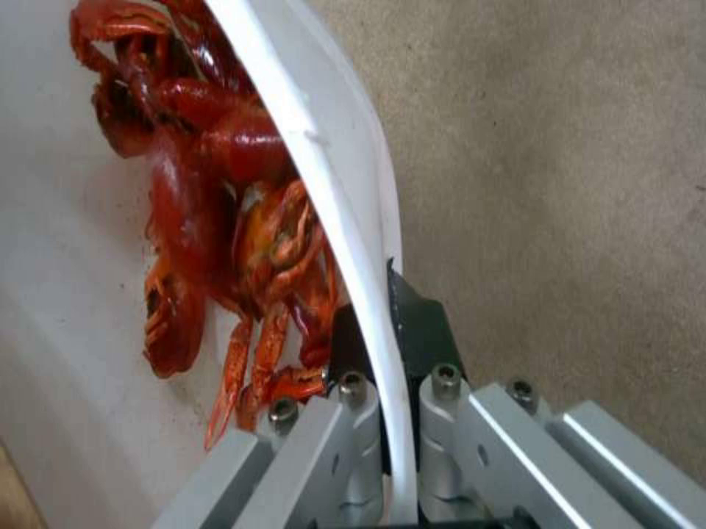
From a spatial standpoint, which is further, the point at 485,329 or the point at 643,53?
the point at 485,329

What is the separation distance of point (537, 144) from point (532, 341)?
0.873 feet

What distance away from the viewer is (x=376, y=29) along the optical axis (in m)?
0.731

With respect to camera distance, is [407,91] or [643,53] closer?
[643,53]

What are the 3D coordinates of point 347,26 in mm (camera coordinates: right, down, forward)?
(-12, -386, 764)

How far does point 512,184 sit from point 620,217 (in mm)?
166

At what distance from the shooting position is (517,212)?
64.4 centimetres

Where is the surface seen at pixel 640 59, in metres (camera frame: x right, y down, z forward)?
(0.424, -0.231, 0.526)

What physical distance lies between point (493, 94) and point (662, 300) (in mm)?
364

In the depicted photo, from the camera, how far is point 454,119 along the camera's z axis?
2.217 feet

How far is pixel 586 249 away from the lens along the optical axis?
1.958 ft

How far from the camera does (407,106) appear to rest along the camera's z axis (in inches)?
28.39

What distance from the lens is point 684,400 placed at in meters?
0.560

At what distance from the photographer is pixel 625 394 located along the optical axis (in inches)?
23.58

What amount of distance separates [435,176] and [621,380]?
413mm

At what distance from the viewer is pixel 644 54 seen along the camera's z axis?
523 millimetres

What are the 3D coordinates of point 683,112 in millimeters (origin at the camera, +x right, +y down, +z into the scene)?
(473, -166, 510)

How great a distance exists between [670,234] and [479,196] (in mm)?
284

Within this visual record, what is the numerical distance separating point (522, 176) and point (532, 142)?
0.150ft

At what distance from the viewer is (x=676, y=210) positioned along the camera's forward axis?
1.738 feet
